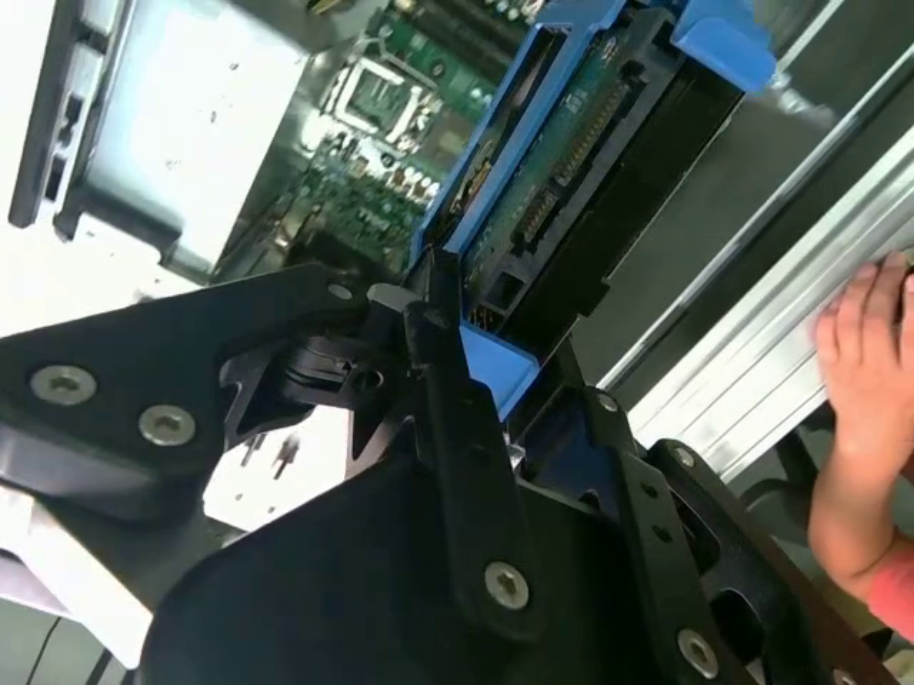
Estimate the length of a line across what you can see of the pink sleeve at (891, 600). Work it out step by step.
Real size ≈ 8.0 cm
Edge pixels: (891, 555), (891, 627)
Size in the image = 627 − 555 = 72 px
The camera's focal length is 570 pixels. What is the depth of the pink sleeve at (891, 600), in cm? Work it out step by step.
Distance = focal length × real size ÷ size in the image = 570 × 8.0 ÷ 72 = 63.3 cm
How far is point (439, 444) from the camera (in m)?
0.08
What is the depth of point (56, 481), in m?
0.06
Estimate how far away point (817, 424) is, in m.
0.93
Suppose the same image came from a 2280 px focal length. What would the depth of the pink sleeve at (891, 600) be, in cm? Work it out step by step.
Distance = focal length × real size ÷ size in the image = 2280 × 8.0 ÷ 72 = 253.3 cm
